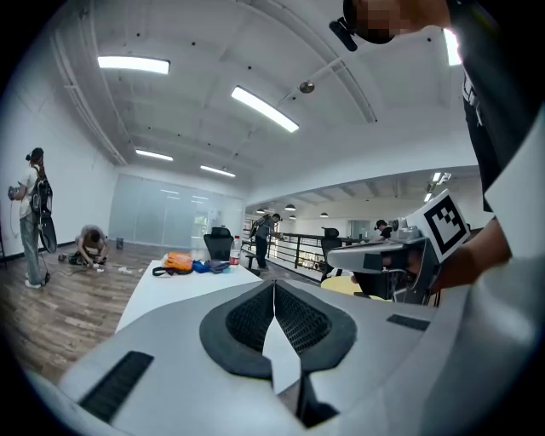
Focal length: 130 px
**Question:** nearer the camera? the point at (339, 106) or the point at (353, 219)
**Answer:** The point at (339, 106).

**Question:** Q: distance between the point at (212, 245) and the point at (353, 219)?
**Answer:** 5.16 m.

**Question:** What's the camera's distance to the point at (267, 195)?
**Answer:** 4.74 m.

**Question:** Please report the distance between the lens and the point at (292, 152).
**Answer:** 3.87 m.

